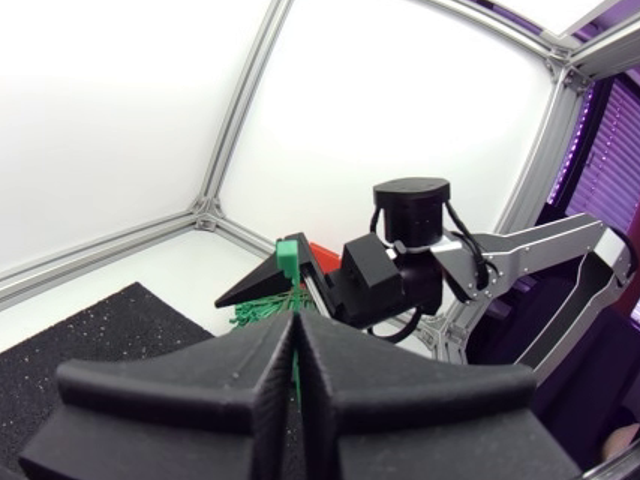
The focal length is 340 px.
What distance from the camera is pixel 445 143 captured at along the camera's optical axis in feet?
2.356

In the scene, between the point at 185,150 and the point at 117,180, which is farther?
the point at 185,150

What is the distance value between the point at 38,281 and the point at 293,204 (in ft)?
1.992

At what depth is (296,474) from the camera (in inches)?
13.50

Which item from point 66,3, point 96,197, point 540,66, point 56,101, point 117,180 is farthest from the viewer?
point 540,66

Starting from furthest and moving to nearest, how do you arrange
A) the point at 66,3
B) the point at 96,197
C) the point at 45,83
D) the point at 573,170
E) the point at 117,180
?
the point at 573,170
the point at 117,180
the point at 96,197
the point at 45,83
the point at 66,3

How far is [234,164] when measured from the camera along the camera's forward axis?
86.0cm

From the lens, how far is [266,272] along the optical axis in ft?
0.984

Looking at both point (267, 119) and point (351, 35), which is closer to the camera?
point (351, 35)

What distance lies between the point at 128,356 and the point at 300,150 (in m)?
0.600

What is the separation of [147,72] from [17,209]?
0.321 metres

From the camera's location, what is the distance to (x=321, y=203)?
32.60 inches

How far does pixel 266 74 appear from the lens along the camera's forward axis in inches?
30.50

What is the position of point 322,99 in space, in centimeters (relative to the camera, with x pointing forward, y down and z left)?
(76.0, -33.3, -1.1)

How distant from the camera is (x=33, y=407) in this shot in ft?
0.801

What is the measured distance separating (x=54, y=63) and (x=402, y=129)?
693 millimetres

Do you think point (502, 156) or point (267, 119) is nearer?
point (502, 156)

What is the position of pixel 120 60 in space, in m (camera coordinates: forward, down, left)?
(0.414, -0.282, 0.311)

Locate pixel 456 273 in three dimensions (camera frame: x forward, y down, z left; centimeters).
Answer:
(28.9, 3.1, -12.4)

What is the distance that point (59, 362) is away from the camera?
1.042ft

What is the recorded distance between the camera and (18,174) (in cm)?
33.0

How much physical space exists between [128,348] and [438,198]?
0.433 metres

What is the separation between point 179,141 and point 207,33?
0.244 m
